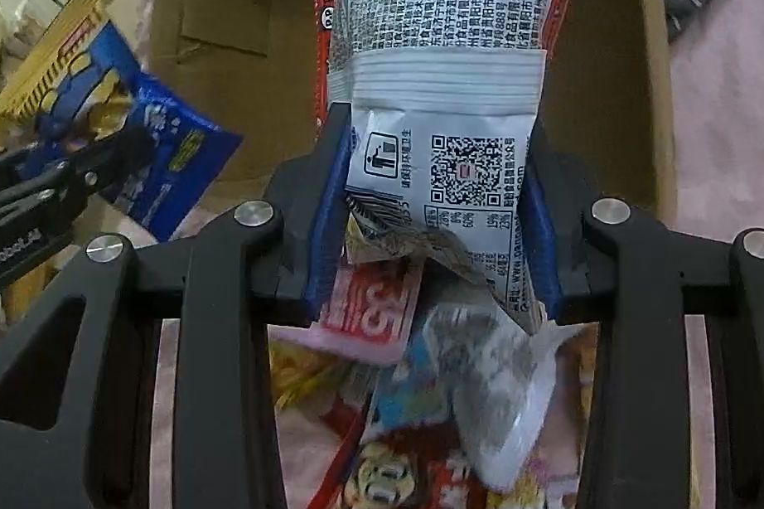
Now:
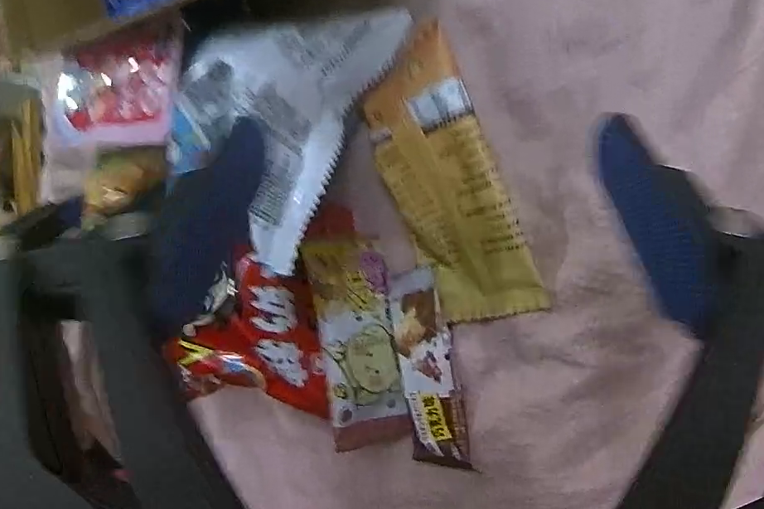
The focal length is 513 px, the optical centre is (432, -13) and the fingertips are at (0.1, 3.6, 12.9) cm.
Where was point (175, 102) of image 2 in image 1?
[412, 332]
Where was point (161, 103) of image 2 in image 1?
[392, 327]
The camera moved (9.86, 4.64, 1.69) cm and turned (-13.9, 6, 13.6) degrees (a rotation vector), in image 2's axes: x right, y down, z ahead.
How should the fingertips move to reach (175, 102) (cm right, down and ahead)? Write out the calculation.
Same point in image 1: (412, 332)
Lens distortion: too large to triangulate
Estimated depth ≈ 17.7 cm
Right of the camera ≈ -10.0 cm
Down from the camera ≈ 4.4 cm
From the fingertips = (right, down, depth) - fingertips = (-10.0, 4.4, 17.7) - (0.1, 3.6, 12.9) = (-10.1, 0.8, 4.8) cm
Between the fingers? no
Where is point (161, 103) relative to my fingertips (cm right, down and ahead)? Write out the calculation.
Same point in image 1: (392, 327)
Lens distortion: too large to triangulate
Estimated depth ≈ 17.9 cm
Right of the camera ≈ -10.7 cm
Down from the camera ≈ 4.6 cm
From the fingertips = (right, down, depth) - fingertips = (-10.7, 4.6, 17.9) - (0.1, 3.6, 12.9) = (-10.8, 1.0, 5.0) cm
Between the fingers? no
